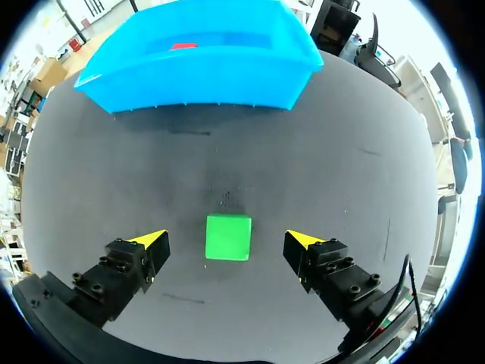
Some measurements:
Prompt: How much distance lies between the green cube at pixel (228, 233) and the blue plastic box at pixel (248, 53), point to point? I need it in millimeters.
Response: around 117 millimeters

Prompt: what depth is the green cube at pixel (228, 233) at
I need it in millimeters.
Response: around 96 millimeters

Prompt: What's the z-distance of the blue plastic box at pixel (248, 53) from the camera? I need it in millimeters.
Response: around 81 millimeters

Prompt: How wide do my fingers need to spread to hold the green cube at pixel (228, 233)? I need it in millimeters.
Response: around 28 millimeters

